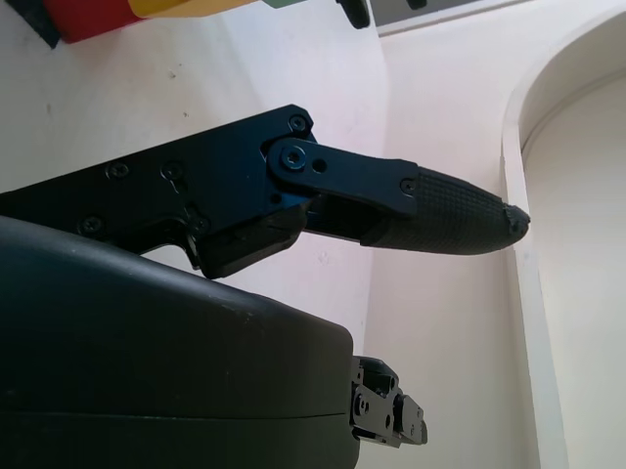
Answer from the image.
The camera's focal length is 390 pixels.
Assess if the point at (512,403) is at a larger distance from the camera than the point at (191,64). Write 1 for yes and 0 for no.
1
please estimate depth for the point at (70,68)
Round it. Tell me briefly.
Looks like 7 inches.
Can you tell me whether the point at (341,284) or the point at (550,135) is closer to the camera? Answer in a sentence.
It looks like the point at (341,284) is nearer.
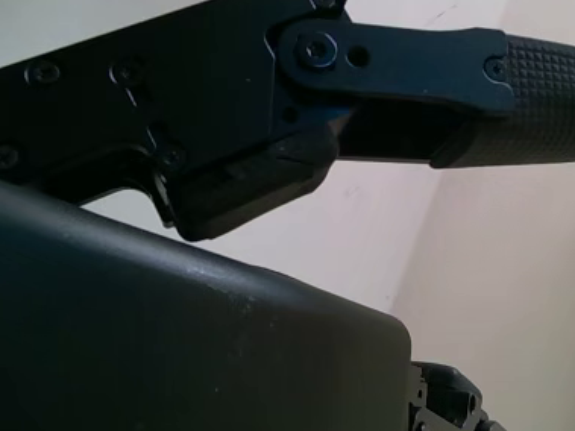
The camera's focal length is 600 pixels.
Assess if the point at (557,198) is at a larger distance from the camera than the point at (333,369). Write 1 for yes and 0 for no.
1
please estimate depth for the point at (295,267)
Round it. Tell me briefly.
Looks like 18 inches.
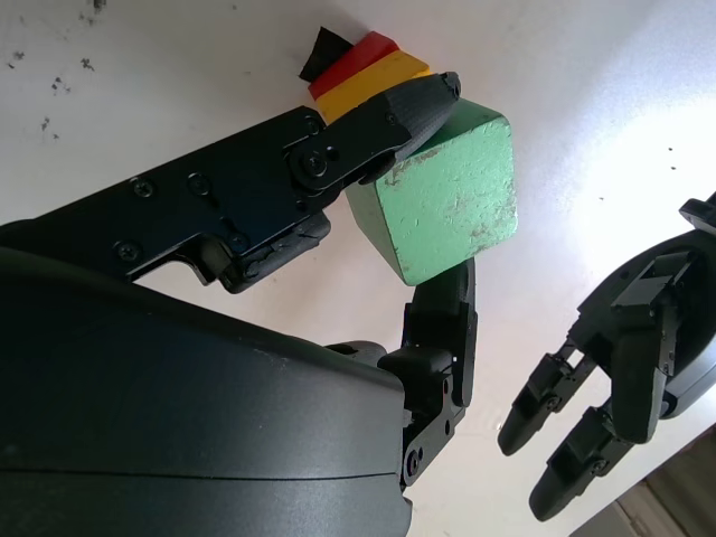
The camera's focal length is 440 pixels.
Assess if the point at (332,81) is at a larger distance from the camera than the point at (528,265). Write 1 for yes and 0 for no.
0
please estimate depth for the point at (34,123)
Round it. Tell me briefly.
Looks like 10 inches.
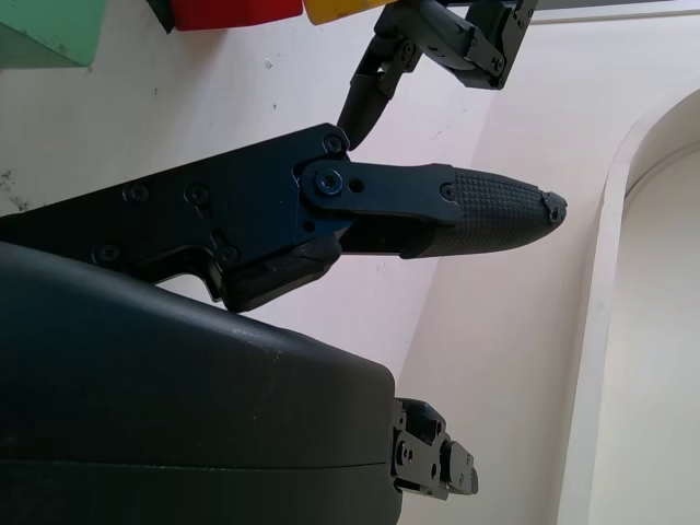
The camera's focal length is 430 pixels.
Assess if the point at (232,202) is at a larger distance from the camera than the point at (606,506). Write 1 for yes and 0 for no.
0
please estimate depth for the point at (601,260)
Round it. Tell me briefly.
Looks like 24 inches.
